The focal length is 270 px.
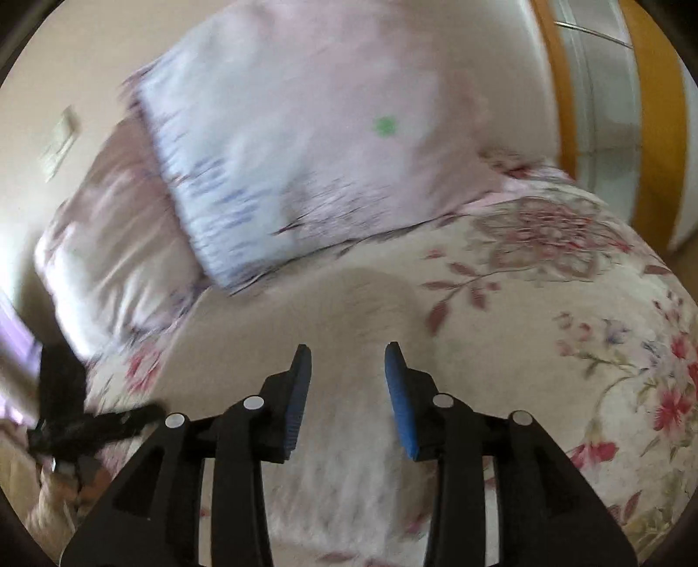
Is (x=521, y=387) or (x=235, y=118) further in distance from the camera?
(x=235, y=118)

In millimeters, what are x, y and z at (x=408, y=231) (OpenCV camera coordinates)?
(74, -63, 323)

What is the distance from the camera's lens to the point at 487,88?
11.73 inches

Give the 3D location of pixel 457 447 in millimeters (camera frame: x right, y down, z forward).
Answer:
(29, 44, 58)

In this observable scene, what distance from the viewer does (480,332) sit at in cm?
19.2

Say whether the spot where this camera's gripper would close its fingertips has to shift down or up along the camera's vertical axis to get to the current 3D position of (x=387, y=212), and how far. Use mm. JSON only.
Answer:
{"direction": "up", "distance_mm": 118}

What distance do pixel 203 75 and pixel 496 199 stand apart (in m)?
0.402

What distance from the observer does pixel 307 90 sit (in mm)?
223

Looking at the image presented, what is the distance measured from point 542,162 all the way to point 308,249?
40.7 centimetres

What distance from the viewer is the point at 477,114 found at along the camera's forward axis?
0.892ft

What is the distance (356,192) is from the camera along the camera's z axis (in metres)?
0.283

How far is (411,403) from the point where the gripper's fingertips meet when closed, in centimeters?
5.3

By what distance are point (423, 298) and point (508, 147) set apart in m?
0.331

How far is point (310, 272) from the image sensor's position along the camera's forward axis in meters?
0.335

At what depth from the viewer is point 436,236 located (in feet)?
0.975

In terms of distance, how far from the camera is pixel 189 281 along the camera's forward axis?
0.365 m

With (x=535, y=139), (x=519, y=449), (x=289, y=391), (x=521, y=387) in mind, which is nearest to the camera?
(x=519, y=449)

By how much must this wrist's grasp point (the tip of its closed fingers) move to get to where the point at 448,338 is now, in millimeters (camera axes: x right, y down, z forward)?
(78, 7, 71)

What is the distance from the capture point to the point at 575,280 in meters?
0.183

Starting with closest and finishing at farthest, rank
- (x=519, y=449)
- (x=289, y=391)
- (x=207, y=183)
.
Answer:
1. (x=519, y=449)
2. (x=289, y=391)
3. (x=207, y=183)

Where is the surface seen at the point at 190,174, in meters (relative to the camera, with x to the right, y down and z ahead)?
(-0.205, -0.140, 0.284)

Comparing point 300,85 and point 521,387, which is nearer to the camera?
point 521,387

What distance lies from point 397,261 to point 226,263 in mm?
229

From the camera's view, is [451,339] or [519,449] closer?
[519,449]

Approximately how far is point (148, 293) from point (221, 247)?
0.154 metres

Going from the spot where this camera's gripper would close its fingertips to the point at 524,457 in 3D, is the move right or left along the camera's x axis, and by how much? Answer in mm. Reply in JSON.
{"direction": "right", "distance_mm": 47}

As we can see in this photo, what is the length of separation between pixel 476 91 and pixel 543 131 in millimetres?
214
